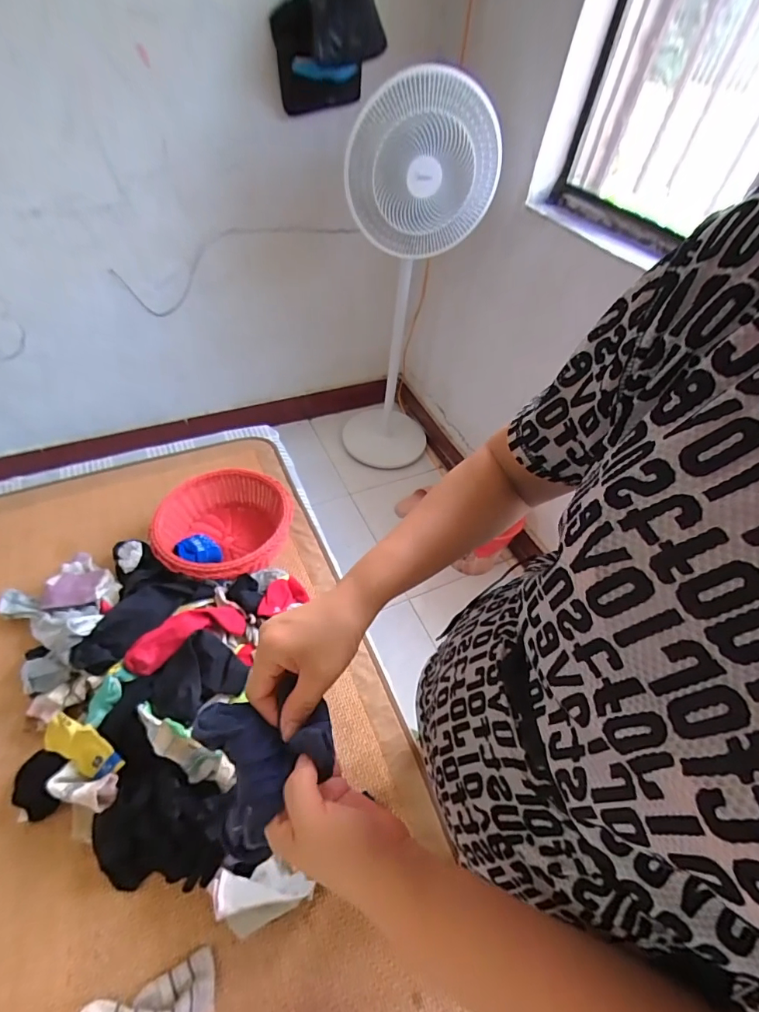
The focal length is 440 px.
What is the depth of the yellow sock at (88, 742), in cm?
66.9
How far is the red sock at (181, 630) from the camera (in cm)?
77.7
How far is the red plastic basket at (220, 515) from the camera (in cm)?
95.6
